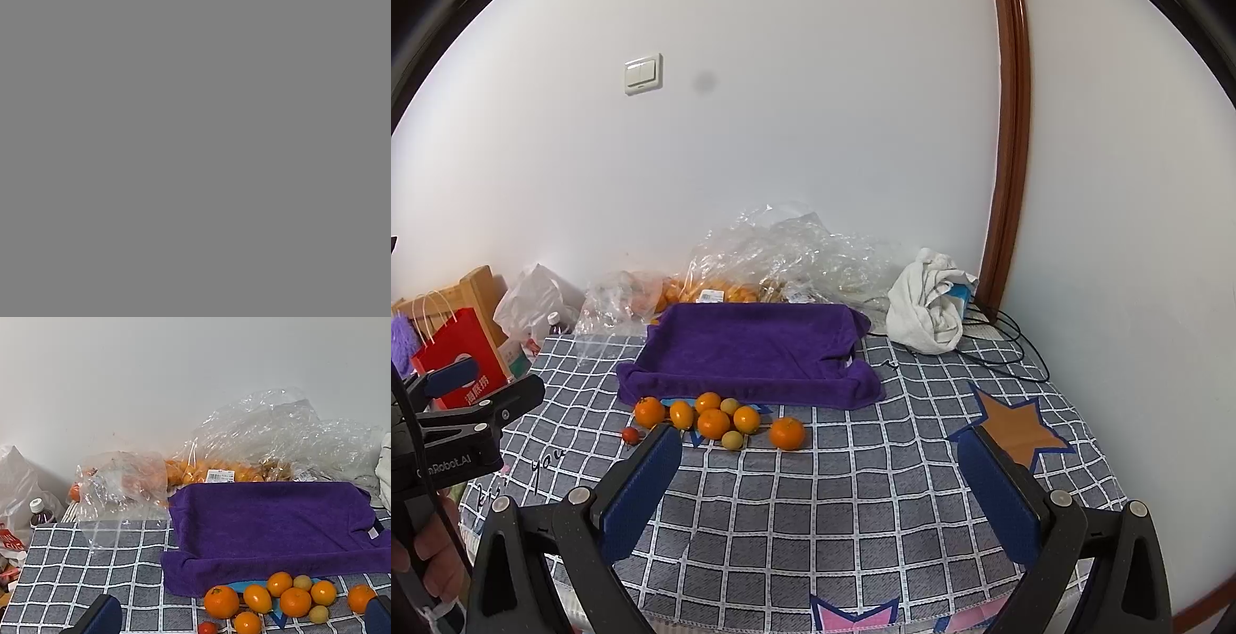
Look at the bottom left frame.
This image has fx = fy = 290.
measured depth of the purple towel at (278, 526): 46.8 cm
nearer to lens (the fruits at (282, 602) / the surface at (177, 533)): the fruits at (282, 602)
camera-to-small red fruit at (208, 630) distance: 29.3 cm
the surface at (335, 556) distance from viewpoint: 35.5 cm
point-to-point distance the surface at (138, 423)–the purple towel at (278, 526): 38.2 cm
